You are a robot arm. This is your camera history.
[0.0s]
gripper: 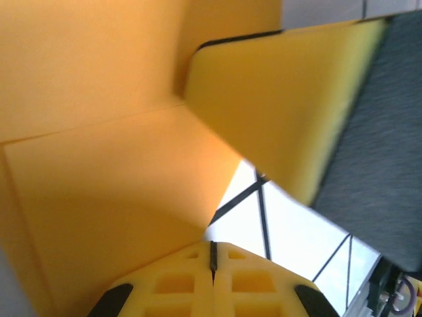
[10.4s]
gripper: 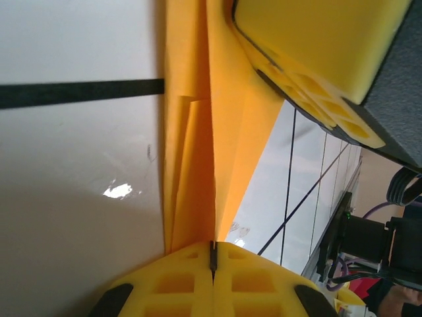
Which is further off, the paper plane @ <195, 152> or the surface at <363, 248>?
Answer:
the surface at <363, 248>
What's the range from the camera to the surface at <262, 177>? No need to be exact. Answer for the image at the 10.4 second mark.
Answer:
14 centimeters
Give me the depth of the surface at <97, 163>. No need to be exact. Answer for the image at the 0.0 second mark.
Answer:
6 centimeters
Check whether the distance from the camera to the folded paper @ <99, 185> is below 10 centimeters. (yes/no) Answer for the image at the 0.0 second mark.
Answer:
yes
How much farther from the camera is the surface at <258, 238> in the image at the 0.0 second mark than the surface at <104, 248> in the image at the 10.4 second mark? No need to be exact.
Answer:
5 centimeters
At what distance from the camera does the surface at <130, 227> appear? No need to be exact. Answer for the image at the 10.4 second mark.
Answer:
7 centimeters
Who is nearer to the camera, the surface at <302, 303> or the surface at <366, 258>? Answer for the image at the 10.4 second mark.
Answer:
the surface at <302, 303>
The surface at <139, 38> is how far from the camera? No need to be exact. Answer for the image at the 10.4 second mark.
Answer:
6 centimeters
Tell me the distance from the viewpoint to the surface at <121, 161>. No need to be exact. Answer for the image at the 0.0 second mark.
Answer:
6 centimeters
